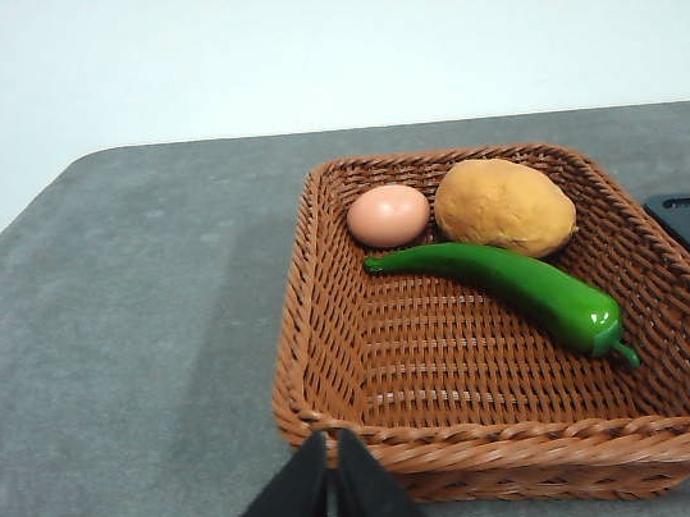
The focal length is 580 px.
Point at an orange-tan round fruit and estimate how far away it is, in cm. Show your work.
Pixel: (499, 204)
Opposite edges: (437, 191), (575, 220)
Span in pixels = √((575 − 437)² + (220 − 191)²) = 141 px
True span ≈ 8.9 cm
Depth = focal length × true span ÷ span in pixels = 580 × 8.9 ÷ 141 = 36.6 cm
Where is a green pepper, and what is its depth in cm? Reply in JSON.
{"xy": [583, 316], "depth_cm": 29.1}
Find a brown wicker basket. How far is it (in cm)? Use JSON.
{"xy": [460, 396], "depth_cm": 28.7}
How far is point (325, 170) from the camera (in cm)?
42.4
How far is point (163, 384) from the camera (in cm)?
32.4
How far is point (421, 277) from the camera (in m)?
0.381
